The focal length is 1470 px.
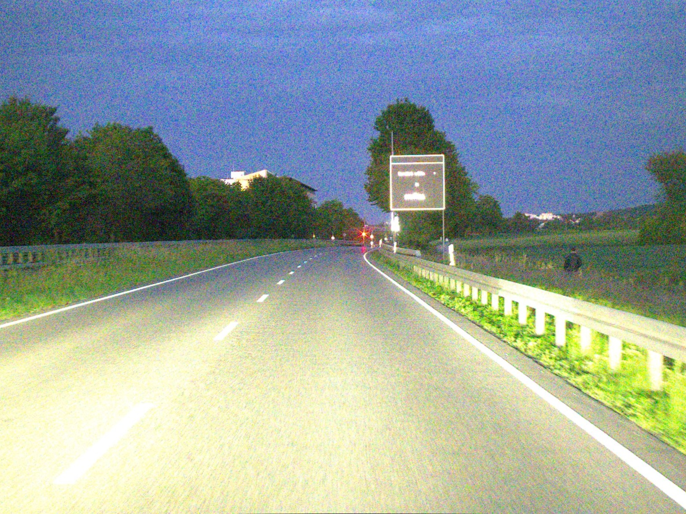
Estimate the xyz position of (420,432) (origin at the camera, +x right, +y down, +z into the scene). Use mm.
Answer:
(594, 1327, 11191)

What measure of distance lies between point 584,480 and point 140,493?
2.72 metres

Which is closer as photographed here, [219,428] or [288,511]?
[288,511]

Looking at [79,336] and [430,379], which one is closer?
[430,379]

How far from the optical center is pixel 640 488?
883 cm

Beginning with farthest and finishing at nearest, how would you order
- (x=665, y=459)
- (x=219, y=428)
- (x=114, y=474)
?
(x=219, y=428) > (x=665, y=459) > (x=114, y=474)

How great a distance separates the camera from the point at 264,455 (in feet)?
32.8

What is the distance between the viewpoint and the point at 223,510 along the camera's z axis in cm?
812

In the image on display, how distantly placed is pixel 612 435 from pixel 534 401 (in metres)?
2.27

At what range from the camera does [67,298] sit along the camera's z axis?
29.9m

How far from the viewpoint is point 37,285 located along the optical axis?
31.8 m

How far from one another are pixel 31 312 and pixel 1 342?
692 centimetres

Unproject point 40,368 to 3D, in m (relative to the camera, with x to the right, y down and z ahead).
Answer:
(-3.29, 1.21, 16.01)

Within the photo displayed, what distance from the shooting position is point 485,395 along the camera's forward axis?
13.8m

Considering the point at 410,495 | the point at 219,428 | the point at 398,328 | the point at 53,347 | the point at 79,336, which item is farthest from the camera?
the point at 398,328

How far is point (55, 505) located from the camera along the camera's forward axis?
824 centimetres

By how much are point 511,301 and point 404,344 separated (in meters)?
8.91

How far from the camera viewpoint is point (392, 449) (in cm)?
1026

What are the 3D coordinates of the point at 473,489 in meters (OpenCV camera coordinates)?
(0.78, 1.39, 8.80)

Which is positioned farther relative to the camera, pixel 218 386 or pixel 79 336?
pixel 79 336

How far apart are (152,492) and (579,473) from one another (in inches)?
108

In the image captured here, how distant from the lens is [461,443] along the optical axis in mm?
10719

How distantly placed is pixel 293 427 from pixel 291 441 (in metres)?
0.73
